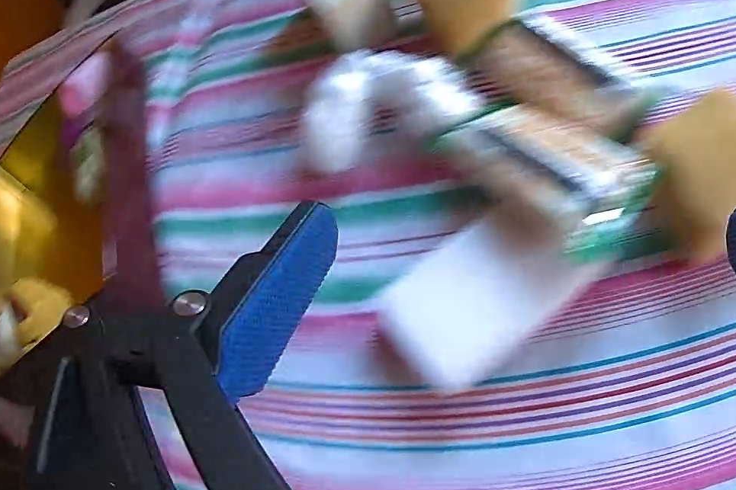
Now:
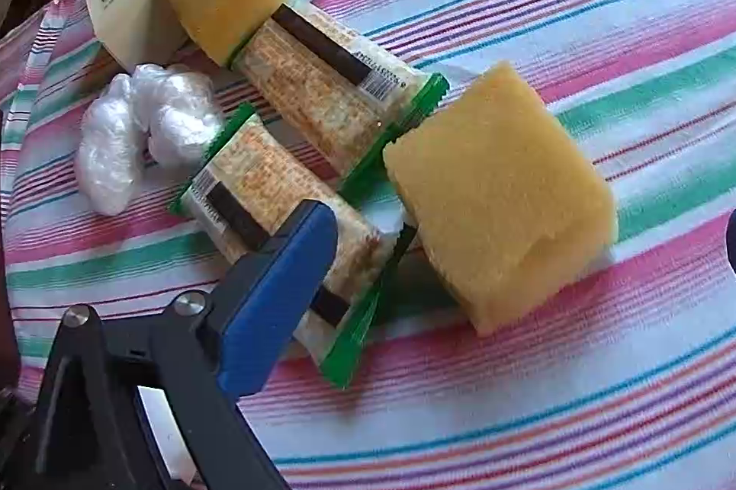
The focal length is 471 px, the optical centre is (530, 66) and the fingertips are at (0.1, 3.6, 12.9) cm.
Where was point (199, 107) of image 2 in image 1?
[456, 88]
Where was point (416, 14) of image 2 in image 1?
[624, 39]
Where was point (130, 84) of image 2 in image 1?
[366, 62]
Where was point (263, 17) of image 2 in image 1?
[501, 22]
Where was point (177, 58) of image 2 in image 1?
[392, 45]
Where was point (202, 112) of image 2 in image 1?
[460, 93]
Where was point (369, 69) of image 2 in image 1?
[606, 76]
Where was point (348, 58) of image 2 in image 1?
[587, 65]
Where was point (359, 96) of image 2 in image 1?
[600, 95]
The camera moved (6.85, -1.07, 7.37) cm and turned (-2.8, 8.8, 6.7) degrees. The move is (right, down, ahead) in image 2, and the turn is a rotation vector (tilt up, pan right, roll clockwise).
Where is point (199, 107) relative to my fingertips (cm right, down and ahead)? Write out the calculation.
Match in image 1: (456, 88)
Lens distortion: too large to triangulate
Depth ≈ 17.5 cm
Right of the camera ≈ -15.1 cm
Down from the camera ≈ 1.9 cm
Offset = (right, down, depth) − fingertips = (-15.1, 1.9, 17.5) − (0.1, 3.6, 12.9) = (-15.2, -1.7, 4.6) cm
Between the fingers? no
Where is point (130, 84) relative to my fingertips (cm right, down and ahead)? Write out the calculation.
Match in image 1: (366, 62)
Lens distortion: too large to triangulate
Depth ≈ 17.3 cm
Right of the camera ≈ -20.2 cm
Down from the camera ≈ 1.0 cm
Offset = (right, down, depth) − fingertips = (-20.2, 1.0, 17.3) − (0.1, 3.6, 12.9) = (-20.3, -2.6, 4.4) cm
Between the fingers? no
